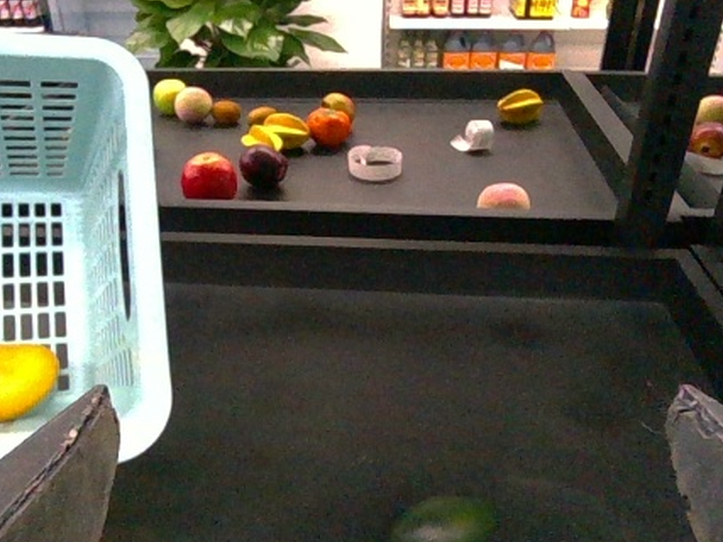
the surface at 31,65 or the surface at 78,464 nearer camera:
The surface at 78,464.
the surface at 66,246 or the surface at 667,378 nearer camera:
The surface at 66,246.
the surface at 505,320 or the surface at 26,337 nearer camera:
The surface at 26,337.
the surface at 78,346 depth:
53.6 cm.
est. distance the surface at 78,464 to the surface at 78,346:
49.4 cm.
